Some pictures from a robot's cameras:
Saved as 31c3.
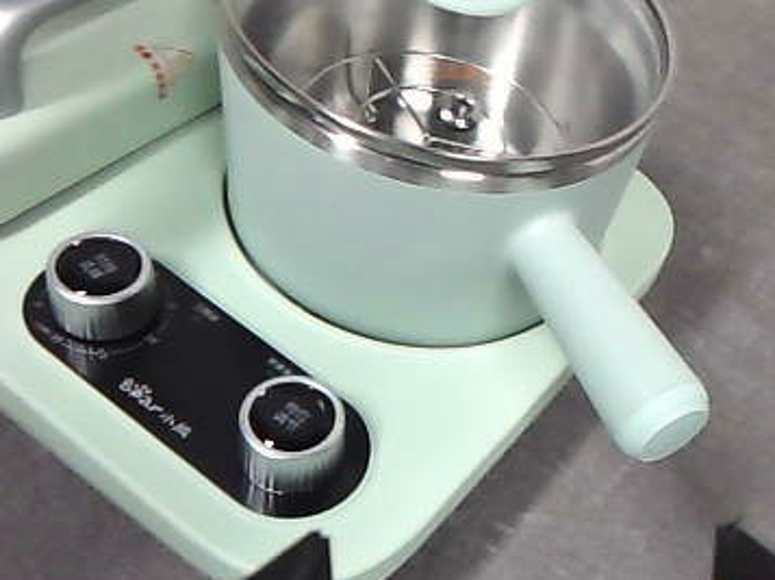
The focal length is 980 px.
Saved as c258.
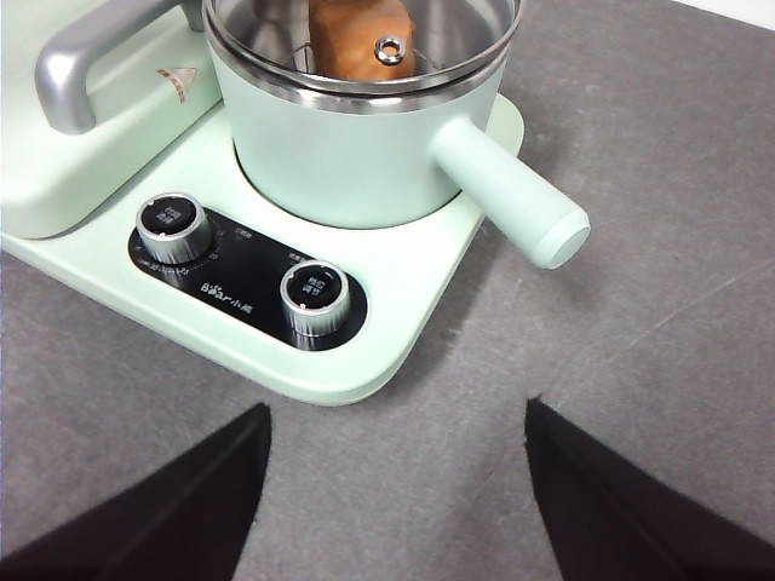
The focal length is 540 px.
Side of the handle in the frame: right.
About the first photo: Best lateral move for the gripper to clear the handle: right.
